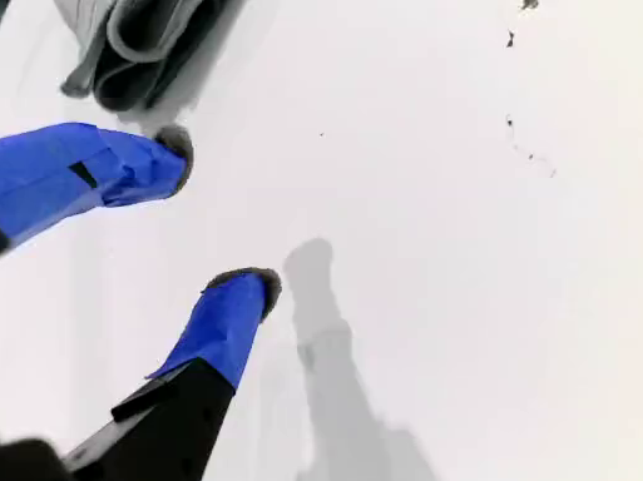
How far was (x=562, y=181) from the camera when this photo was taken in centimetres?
11.8

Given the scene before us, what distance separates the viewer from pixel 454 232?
134mm

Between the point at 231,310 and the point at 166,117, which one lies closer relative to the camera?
the point at 231,310

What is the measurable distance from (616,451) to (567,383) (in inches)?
0.53

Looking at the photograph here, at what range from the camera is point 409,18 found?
0.16 metres

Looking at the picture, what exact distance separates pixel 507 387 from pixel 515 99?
6.3cm

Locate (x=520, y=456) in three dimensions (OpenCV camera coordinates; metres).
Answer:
(0.038, 0.041, 0.112)

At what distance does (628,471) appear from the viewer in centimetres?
9.9

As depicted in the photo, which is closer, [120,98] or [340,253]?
[340,253]

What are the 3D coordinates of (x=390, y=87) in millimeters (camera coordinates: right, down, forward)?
(19, -43, 159)

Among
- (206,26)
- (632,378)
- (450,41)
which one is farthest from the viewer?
(206,26)

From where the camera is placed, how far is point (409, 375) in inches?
5.29

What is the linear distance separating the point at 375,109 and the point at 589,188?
0.07 metres

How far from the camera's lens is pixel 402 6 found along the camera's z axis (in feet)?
0.53

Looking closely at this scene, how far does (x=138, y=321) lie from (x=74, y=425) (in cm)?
6.0

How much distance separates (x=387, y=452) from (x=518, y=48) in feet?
0.32

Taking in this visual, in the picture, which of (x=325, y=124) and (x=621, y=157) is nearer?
(x=621, y=157)

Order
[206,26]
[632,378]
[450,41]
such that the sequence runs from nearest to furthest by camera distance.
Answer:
1. [632,378]
2. [450,41]
3. [206,26]

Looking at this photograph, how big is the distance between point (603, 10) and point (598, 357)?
7.1 cm

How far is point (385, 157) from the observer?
0.507ft

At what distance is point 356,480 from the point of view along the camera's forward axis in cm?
13.9

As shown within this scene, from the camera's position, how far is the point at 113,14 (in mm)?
230

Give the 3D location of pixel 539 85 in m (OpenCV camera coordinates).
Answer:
(0.048, -0.034, 0.126)
